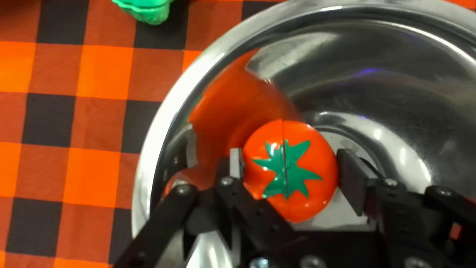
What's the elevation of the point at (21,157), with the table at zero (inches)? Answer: 0.0
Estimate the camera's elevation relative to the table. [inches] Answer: 7.8
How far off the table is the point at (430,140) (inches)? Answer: 1.4
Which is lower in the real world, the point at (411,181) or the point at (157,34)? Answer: point at (157,34)
